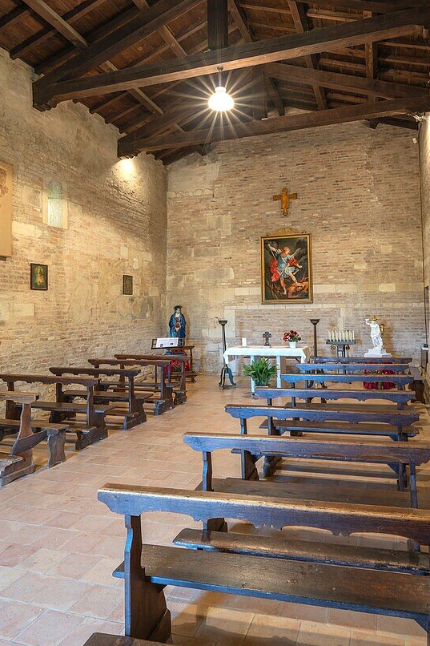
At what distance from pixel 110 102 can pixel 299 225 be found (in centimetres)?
509

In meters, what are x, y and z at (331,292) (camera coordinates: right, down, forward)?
(2.89, -0.76, 10.51)

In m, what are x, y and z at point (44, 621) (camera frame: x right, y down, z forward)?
(-0.84, 1.49, 2.16)

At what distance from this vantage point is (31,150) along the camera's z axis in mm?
7424

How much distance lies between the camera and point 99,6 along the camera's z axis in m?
6.85

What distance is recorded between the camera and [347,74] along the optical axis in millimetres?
8289

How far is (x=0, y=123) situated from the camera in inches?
268

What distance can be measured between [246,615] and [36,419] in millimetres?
5266

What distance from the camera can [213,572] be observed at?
73.3 inches

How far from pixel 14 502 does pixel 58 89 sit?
6500 millimetres

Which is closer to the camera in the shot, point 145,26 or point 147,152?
point 145,26

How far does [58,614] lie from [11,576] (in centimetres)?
53

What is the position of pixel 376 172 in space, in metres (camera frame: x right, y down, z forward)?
(3.89, -3.60, 10.15)

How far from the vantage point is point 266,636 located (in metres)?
2.01

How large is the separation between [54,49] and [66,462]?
22.1 ft

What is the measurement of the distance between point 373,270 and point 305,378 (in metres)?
6.28

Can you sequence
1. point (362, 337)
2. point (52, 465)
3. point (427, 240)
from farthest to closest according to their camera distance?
point (362, 337) → point (427, 240) → point (52, 465)

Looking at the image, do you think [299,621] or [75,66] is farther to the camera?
[75,66]

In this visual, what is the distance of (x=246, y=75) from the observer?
29.9ft

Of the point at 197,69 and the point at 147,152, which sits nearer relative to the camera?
the point at 197,69

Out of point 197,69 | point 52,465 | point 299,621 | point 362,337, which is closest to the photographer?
point 299,621

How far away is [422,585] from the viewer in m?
1.69

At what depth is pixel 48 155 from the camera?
781 centimetres
